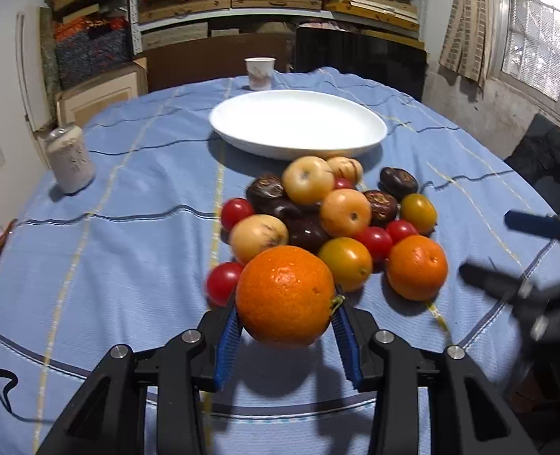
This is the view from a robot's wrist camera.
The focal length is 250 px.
What's the camera's distance to the paper cup at pixel 260,73, in metres? No need to be exact. Just the number.
0.51
What's the camera's distance to the point at 236,214, in metres? No need to be exact. Just the number.
0.19
What's the camera's distance to the white plate at pixel 298,122, in metres? No need to be exact. Just the number.
0.37
What's the camera's distance to the point at 290,171, in metres? No need to be exact. Just the number.
0.20
What's the camera's distance to the point at 193,332, in metres? No need to be exact. Just the number.
0.07
What's the camera's distance to the point at 228,356, in metres? No need to be exact. Just the number.
0.07
